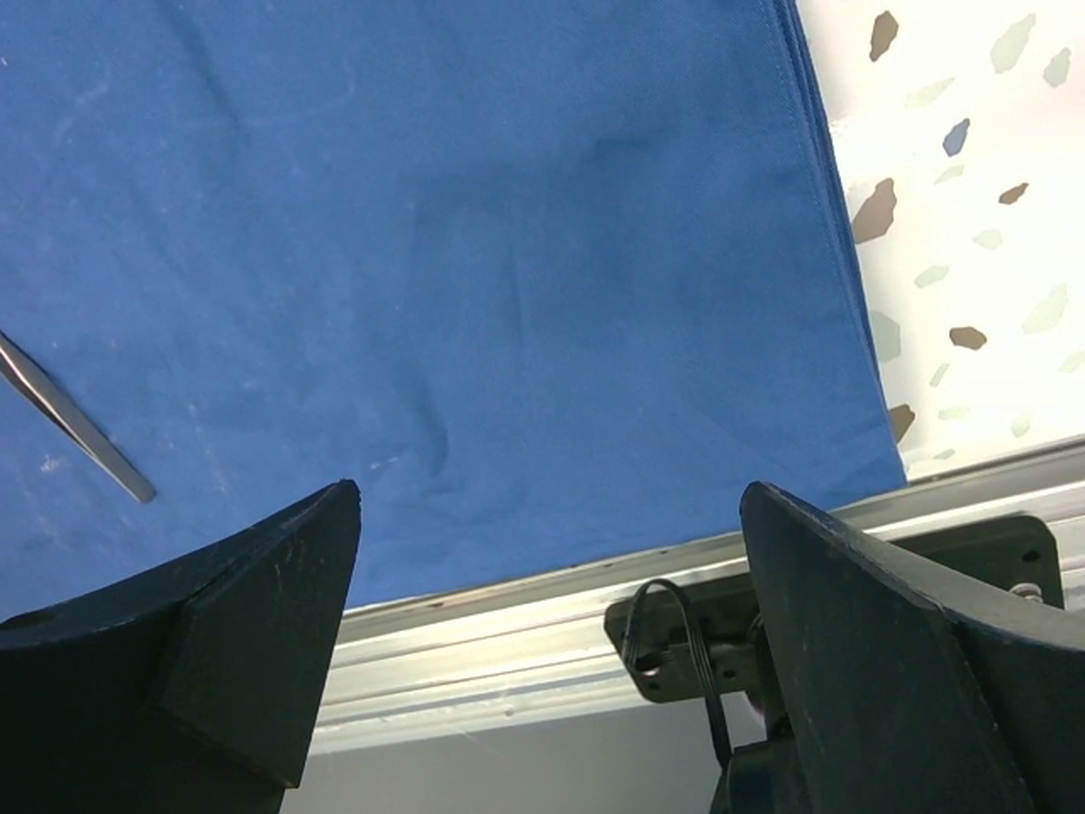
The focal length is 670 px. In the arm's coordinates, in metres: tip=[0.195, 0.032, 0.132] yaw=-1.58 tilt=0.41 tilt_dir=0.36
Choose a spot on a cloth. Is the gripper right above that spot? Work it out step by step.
Cloth: pixel (502, 263)
Where the gripper would land: (601, 316)
Error right in the picture: about -0.038 m
Error up in the picture: about 0.019 m
Picture right, in the arm's axes = (cos(yaw), sin(yaw)) = (cos(-1.58), sin(-1.58)) = (-0.009, -1.000)
Picture up, in the arm's axes = (-sin(yaw), cos(yaw)) = (1.000, -0.009)
Move = error right * picture right + error up * picture up = -0.038 * (-0.009, -1.000) + 0.019 * (1.000, -0.009) = (0.019, 0.038) m
Target = tip + move = (0.195, 0.032) + (0.019, 0.038) = (0.214, 0.070) m
Distance to move = sqrt(0.019^2 + 0.038^2) = 0.042 m
Lined up (within 0.02 m)? 0.042 >= 0.02, so no
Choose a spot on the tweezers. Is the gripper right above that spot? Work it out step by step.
Tweezers: pixel (21, 372)
Where the gripper would land: (601, 316)
Error right in the picture: about -0.259 m
Error up in the picture: about -0.035 m
Picture right, in the arm's axes = (cos(yaw), sin(yaw)) = (cos(-1.58), sin(-1.58)) = (-0.009, -1.000)
Picture up, in the arm's axes = (-sin(yaw), cos(yaw)) = (1.000, -0.009)
Move = error right * picture right + error up * picture up = -0.259 * (-0.009, -1.000) + (-0.035) * (1.000, -0.009) = (-0.033, 0.259) m
Target = tip + move = (0.195, 0.032) + (-0.033, 0.259) = (0.162, 0.291) m
Distance to move = sqrt((-0.033)^2 + 0.259^2) = 0.261 m
Lined up (within 0.02 m)? 0.261 >= 0.02, so no
